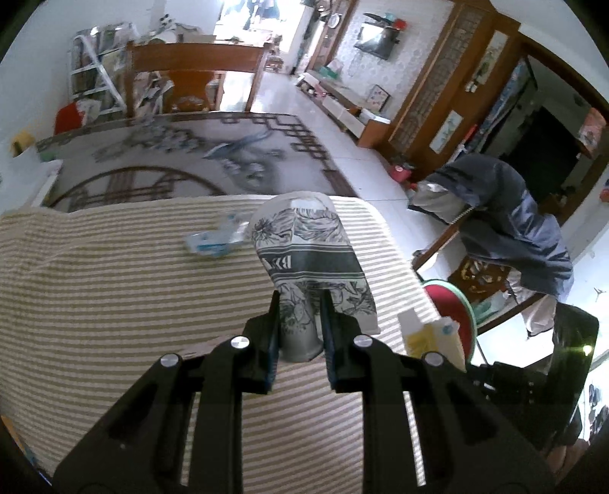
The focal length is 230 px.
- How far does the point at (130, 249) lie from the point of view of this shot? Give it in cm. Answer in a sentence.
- The distance between the lens and the point at (130, 249) is 24.5 cm.
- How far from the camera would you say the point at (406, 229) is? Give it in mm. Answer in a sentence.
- The z-distance from the camera to the point at (406, 229) is 1772 mm.
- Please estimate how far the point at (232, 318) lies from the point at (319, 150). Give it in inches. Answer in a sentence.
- Measured point to point, the point at (232, 318) and the point at (319, 150) are 17.5 in apart.
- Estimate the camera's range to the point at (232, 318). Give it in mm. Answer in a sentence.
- From the viewpoint of this photo, the point at (232, 318) is 244 mm away.
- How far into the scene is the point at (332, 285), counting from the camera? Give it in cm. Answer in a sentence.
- In this image, the depth of the point at (332, 285) is roughly 11.8 cm.
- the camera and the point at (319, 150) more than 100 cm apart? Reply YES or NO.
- NO.
